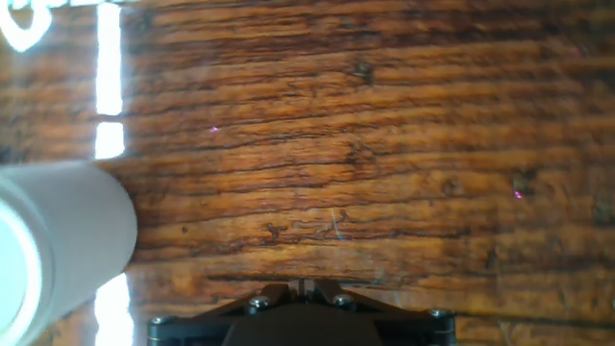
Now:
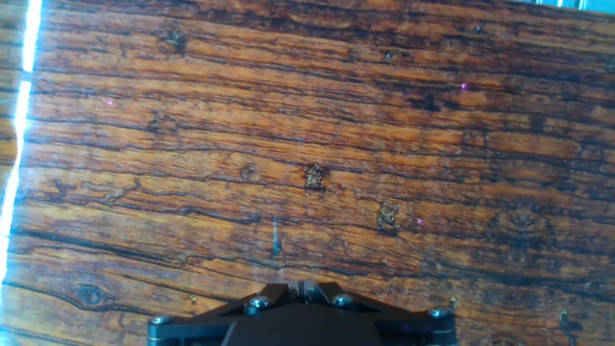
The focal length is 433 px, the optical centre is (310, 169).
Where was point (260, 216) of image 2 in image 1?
[469, 228]
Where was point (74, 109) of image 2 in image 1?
[274, 154]
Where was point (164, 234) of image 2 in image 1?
[377, 258]
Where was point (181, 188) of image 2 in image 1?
[385, 213]
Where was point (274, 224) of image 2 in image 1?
[484, 234]
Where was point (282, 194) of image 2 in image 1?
[489, 203]
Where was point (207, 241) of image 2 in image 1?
[419, 260]
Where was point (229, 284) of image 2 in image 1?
[448, 299]
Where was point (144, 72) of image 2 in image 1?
[336, 108]
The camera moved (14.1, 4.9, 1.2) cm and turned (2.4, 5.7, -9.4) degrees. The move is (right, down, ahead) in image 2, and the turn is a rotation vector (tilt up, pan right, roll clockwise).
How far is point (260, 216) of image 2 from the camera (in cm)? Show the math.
Same point in image 1: (469, 228)
Lens distortion: small
Corrected for the turn = (469, 228) rotated by (-2.4, -5.7, 9.4) degrees = (410, 266)
Parallax in x = 410 - 260 = 150 px
Pixels from centre = 410 - 310 = 100 px
Depth = (focal length × move right - pixels from centre × move ahead) / parallax = (433 × 14.1 - 100 × 1.2) / 150 = (6105.3 - 120) / 150 = 5985.3 / 150 = 39.9 cm
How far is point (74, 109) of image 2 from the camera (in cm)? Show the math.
Same point in image 1: (274, 154)
Lens distortion: small
Corrected for the turn = (274, 154) rotated by (-2.4, -5.7, 9.4) degrees = (232, 163)
Parallax in x = 232 - 74 = 158 px
Pixels from centre = 232 - 310 = -78 px
Depth = (focal length × move right - pixels from centre × move ahead) / parallax = (433 × 14.1 - (-78) × 1.2) / 158 = (6105.3 - (-93.6)) / 158 = 6198.9 / 158 = 39.2 cm
